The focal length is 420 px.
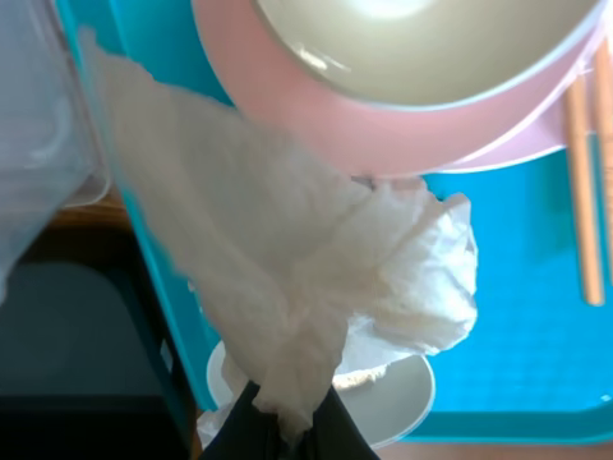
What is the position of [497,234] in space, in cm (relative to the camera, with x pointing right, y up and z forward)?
(9.8, -0.2, 21.5)

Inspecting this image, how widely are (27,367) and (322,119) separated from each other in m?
0.305

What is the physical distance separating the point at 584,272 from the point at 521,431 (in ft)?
0.538

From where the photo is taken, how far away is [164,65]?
0.589 ft

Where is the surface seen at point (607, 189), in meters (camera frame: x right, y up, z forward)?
(0.116, 0.016, 0.163)

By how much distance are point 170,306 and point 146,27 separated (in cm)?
14.8

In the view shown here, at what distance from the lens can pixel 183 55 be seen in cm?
17.7

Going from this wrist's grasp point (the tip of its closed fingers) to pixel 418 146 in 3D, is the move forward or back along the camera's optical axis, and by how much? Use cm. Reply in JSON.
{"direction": "forward", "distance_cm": 4.4}

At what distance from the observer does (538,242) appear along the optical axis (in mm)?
216

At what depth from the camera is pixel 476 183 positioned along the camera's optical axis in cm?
20.0

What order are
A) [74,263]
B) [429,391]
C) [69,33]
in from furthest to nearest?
[429,391]
[74,263]
[69,33]

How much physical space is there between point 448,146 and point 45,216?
20.8 centimetres

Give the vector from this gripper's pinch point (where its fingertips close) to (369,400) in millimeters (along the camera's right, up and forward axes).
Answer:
(43, -72, 163)

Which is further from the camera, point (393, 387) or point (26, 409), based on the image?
point (26, 409)

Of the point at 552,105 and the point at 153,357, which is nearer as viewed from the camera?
the point at 552,105

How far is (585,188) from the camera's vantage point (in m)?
0.164

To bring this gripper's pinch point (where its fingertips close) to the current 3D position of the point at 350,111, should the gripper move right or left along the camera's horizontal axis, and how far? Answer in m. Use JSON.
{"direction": "right", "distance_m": 0.018}

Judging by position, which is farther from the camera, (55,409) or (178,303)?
(55,409)

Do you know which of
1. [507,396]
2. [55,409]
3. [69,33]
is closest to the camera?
[69,33]

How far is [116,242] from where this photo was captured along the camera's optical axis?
0.226 m

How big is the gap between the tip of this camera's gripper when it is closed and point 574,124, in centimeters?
14.0

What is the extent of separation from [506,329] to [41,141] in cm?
27.4

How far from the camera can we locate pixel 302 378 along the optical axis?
0.077 metres

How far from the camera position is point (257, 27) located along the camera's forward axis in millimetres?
121

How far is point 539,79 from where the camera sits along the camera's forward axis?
0.130 m

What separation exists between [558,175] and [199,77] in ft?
0.559

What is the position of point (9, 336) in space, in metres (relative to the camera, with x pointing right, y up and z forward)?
(-0.210, -0.076, 0.284)
